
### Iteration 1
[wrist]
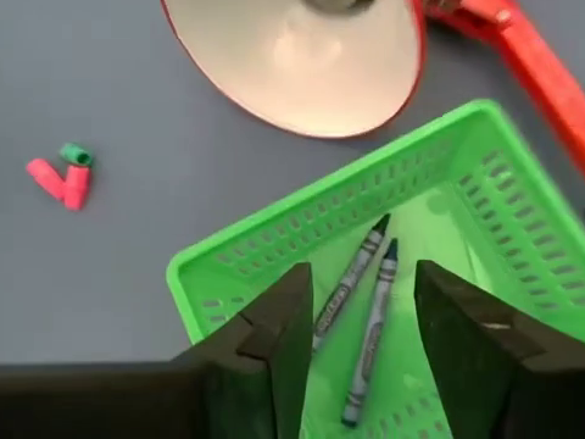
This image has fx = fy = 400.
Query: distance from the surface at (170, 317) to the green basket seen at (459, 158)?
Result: Close to 17.0 cm.
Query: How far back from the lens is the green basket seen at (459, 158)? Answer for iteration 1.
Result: Looks like 18.6 cm.

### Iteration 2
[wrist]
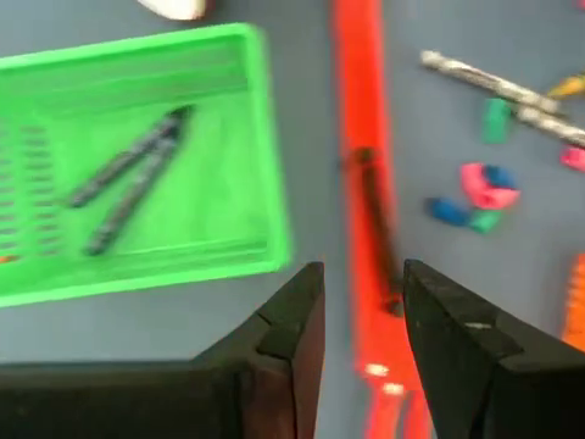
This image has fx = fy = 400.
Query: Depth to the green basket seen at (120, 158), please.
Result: Looks like 23.6 cm.

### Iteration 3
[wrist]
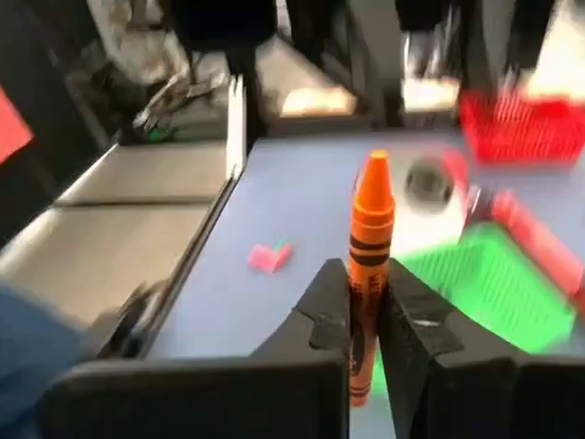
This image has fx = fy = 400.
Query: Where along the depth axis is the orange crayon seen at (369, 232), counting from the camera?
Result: About 7.8 cm.
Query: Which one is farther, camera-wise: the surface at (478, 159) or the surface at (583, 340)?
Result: Farther: the surface at (478, 159)
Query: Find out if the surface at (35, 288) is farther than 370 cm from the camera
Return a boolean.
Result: false
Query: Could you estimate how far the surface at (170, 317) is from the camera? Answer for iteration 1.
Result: 21.7 cm from the camera.
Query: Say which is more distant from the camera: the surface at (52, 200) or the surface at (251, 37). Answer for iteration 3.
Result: The surface at (52, 200) lies farther out.
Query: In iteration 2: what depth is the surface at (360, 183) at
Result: I'd estimate 19.7 cm.
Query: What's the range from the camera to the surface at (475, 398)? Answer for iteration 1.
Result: The depth is 6.9 cm.
